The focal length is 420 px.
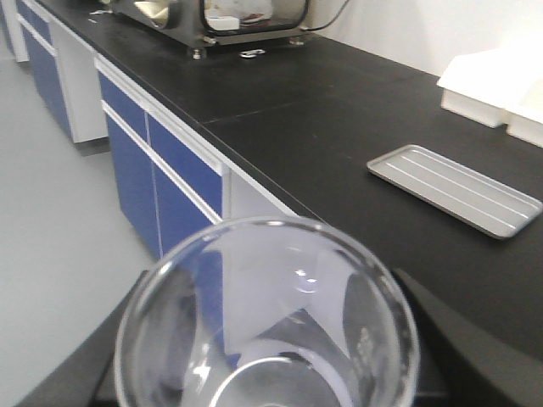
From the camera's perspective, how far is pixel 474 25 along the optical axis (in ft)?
3.632

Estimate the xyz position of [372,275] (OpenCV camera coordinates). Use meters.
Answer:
(0.026, 0.021, 0.108)

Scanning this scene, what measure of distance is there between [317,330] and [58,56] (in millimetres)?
2133

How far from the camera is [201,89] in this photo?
3.309ft

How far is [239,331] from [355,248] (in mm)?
47

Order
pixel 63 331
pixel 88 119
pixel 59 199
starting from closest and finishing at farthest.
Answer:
pixel 63 331 → pixel 59 199 → pixel 88 119

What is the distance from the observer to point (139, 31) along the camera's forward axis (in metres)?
1.413

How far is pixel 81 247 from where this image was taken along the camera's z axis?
161.6 cm

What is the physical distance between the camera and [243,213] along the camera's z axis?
0.894 metres

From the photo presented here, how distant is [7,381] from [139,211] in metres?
0.608

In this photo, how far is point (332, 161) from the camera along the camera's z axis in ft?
2.458

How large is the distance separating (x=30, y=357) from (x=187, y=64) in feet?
3.099

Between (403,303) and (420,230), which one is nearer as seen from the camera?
(403,303)

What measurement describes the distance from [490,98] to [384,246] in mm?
531

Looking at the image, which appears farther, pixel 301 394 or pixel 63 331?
pixel 63 331

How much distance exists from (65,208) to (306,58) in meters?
1.220

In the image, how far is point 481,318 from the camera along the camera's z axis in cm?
46.9

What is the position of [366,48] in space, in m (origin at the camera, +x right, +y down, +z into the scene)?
(0.315, -0.481, 1.407)

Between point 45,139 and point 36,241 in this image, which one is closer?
point 36,241

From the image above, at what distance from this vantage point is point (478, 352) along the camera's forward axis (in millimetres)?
79

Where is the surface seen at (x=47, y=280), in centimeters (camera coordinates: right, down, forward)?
(-78.1, 30.4, 146.6)

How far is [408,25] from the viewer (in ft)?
4.132

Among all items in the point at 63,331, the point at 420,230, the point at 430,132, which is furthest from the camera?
the point at 63,331
